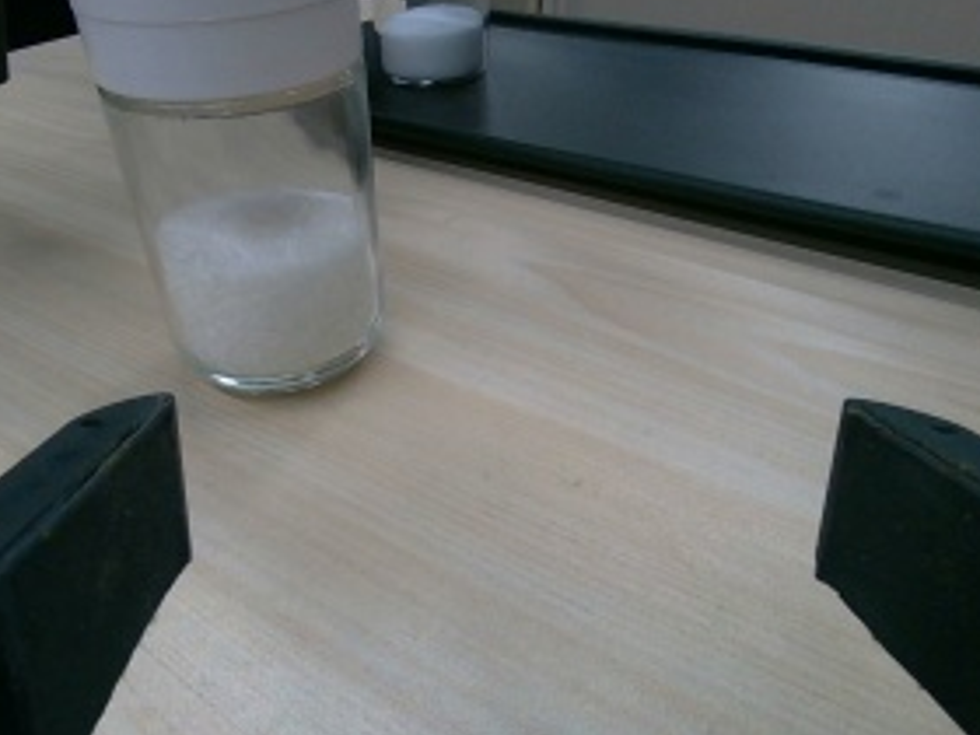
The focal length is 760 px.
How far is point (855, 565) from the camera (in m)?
0.09
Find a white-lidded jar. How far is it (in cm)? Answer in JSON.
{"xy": [246, 204], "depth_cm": 16.6}
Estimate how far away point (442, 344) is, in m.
0.22
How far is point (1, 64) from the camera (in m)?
0.27
